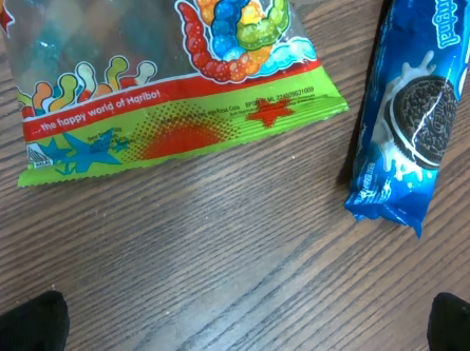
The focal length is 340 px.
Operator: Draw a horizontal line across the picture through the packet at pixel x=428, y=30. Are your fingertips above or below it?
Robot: below
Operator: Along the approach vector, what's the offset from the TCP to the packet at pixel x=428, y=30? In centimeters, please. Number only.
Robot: 12
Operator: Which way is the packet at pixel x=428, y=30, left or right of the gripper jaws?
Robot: right
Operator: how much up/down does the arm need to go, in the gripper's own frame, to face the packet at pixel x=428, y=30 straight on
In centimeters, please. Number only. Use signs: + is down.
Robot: -7
